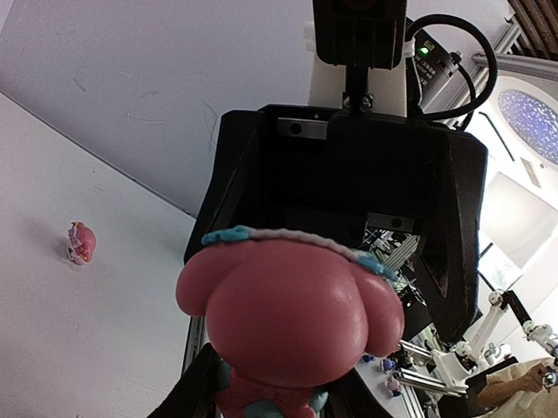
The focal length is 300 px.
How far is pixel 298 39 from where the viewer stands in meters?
0.55

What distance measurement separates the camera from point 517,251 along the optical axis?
336.2cm

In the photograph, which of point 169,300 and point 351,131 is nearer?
point 351,131

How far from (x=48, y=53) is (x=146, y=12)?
0.27 m

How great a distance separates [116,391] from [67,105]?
612 millimetres

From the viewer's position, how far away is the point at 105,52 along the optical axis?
0.52m

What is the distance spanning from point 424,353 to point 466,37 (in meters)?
0.91

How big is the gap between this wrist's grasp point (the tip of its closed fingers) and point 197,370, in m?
0.04

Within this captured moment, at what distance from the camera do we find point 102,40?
1.661ft

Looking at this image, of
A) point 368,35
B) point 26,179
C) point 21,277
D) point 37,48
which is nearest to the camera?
point 368,35

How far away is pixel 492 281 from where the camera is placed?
3494mm

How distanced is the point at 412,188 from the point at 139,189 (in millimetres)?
594

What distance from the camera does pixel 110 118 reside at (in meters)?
0.59

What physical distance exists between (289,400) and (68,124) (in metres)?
0.73

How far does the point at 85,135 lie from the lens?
58.4 cm

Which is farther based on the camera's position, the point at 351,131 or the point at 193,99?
the point at 193,99

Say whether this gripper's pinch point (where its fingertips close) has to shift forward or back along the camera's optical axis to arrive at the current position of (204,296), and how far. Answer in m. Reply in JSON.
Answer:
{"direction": "back", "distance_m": 0.029}

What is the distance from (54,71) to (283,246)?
751mm

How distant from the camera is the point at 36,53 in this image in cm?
48.9

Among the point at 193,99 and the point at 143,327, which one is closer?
the point at 143,327

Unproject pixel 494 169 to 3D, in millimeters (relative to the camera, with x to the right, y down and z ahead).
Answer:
(3773, -581, 3988)

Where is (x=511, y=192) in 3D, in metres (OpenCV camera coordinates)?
(3.882, -0.178, 3.692)

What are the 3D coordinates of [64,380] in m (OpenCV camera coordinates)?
(-0.224, 0.193, 0.228)

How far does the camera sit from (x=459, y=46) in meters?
0.56

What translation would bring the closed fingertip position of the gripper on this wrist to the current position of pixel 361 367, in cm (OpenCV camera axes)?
(20.1, 30.8, 47.2)

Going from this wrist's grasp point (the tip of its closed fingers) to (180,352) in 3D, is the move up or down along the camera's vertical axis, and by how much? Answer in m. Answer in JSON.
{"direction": "down", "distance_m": 0.156}

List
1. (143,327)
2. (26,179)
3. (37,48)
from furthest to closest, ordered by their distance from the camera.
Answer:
(37,48) → (26,179) → (143,327)
